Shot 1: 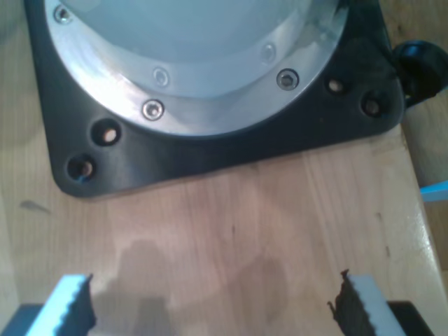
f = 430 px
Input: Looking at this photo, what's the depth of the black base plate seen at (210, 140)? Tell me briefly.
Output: Somewhere near 162 mm.
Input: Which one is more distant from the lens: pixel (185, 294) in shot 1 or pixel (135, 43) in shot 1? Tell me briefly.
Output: Pixel (185, 294) in shot 1.
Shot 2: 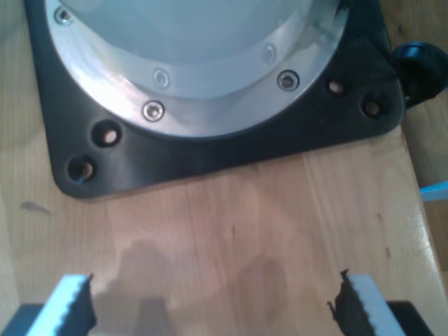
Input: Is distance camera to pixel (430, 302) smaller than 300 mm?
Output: Yes
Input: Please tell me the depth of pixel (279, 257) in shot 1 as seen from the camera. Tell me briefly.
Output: It's roughly 170 mm from the lens.
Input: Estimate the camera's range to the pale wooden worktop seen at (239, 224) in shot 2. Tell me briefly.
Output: About 173 mm from the camera.
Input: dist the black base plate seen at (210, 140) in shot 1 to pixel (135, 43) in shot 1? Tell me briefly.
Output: Close to 66 mm.
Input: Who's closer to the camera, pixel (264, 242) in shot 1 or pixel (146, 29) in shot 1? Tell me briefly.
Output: Pixel (146, 29) in shot 1 sits closer.
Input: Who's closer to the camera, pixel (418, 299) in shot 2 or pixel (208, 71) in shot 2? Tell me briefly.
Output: Pixel (208, 71) in shot 2 is closer to the camera.
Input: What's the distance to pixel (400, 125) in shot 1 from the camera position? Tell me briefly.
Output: 174 mm, roughly.
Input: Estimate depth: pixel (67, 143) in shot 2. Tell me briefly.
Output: I'd estimate 174 mm.
